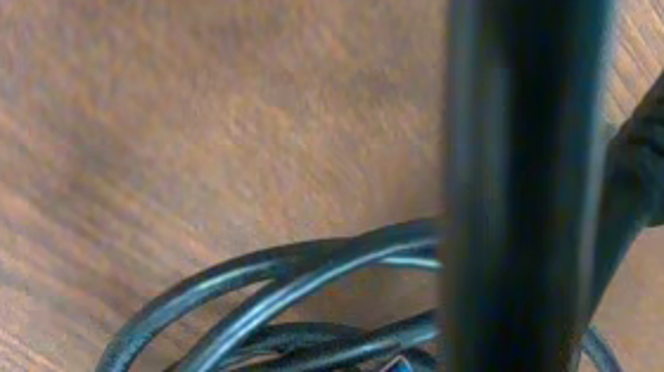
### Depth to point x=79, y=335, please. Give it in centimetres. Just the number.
22.3

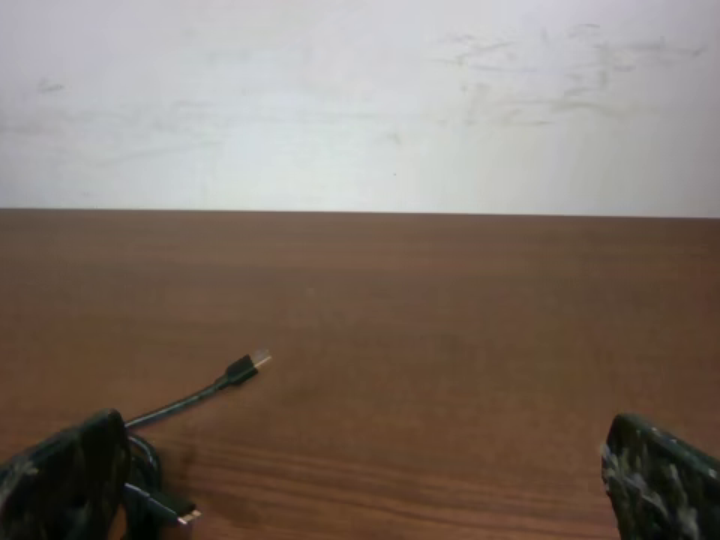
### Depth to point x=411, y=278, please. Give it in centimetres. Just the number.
49.6

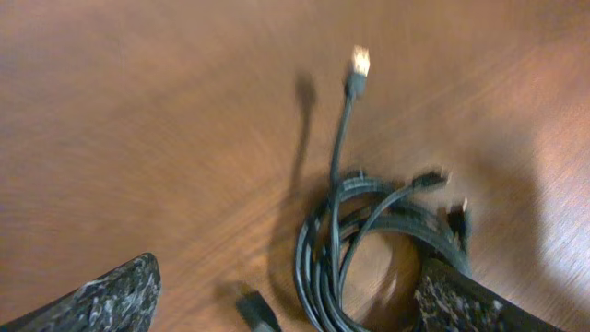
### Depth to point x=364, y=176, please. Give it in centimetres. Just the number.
24.7

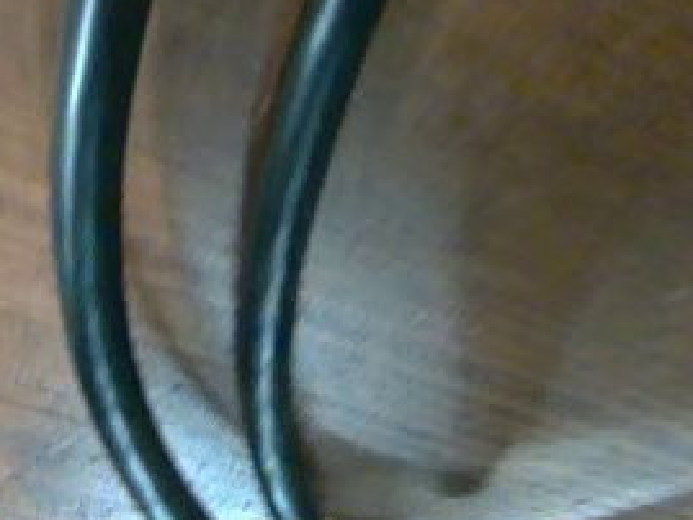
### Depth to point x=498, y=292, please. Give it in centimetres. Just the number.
8.8

